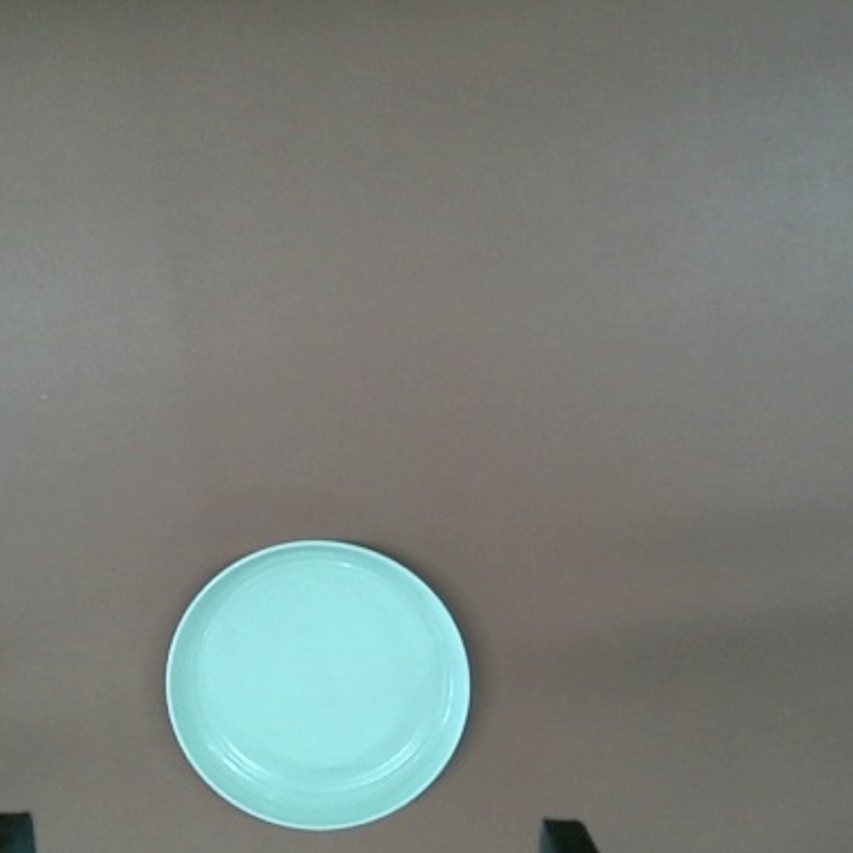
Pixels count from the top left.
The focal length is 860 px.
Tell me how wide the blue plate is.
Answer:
My estimate is 19.7 cm.
